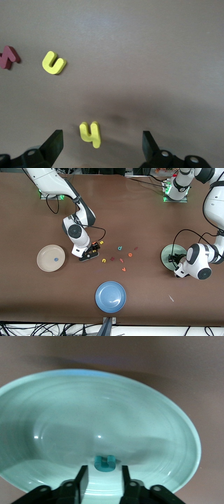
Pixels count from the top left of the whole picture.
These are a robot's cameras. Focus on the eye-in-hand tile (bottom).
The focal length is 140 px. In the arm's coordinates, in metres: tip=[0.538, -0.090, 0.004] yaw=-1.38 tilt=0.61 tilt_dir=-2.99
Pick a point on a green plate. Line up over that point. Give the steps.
Green plate: pixel (63, 417)
Going straight down, the gripper lands at: (104, 470)
Gap right in the picture ≈ -0.033 m
Gap up in the picture ≈ 0.080 m
Picture right, in the arm's axes = (cos(yaw), sin(yaw)) = (cos(-1.38), sin(-1.38)) = (0.190, -0.982)
Picture up, in the arm's axes = (-sin(yaw), cos(yaw)) = (0.982, 0.190)
Move = gap right × picture right + gap up × picture up = -0.033 × (0.190, -0.982) + 0.080 × (0.982, 0.190) = (0.072, 0.048) m
Target = tip + move = (0.538, -0.090) + (0.072, 0.048) = (0.610, -0.042) m
Length of the move = √(0.072² + 0.048²) = 0.087 m
Lined up already (within 0.02 m)? 0.087 ≥ 0.02, so no
